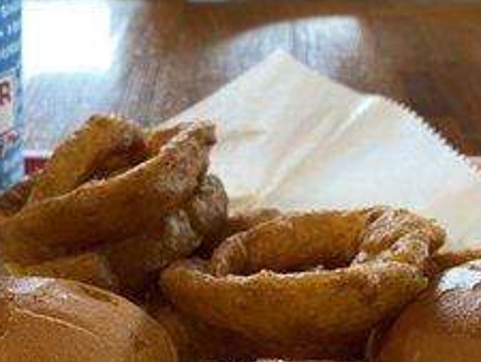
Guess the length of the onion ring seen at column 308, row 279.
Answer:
approximately 0.067 metres
